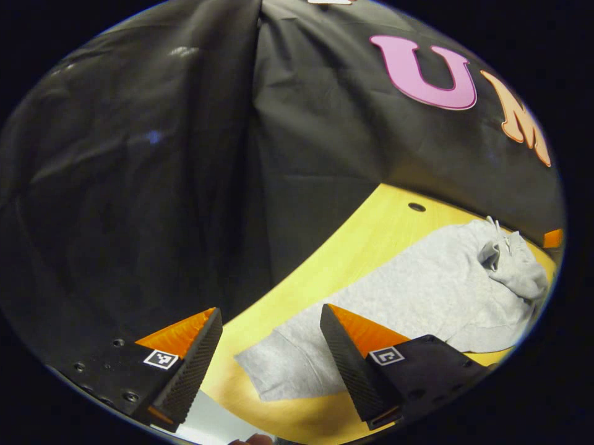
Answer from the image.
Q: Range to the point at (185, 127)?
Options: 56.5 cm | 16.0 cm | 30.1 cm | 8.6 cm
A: 30.1 cm
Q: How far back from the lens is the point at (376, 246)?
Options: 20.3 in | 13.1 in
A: 13.1 in
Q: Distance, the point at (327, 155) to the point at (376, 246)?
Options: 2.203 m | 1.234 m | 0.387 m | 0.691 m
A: 0.387 m
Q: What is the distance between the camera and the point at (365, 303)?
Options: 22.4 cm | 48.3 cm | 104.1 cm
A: 22.4 cm
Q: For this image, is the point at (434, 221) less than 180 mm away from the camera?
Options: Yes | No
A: No
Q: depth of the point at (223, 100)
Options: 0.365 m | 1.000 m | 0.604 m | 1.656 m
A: 0.365 m
